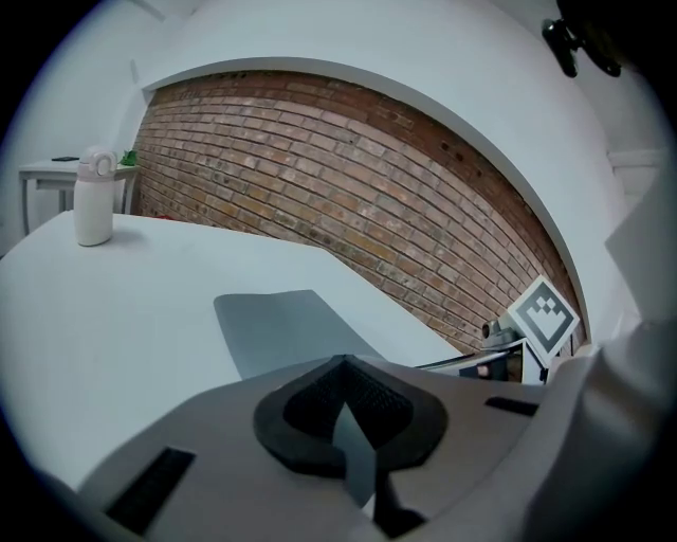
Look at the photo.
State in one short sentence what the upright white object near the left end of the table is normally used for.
It is used for holding drinks.

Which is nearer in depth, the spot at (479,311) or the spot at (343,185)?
the spot at (343,185)

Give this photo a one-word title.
Workspace

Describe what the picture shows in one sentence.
A fisheye view over a gripper shows a white table with a white bottle and a flat grey item on it, in front of an arched brick wall.

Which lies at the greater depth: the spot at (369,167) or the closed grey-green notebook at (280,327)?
the spot at (369,167)

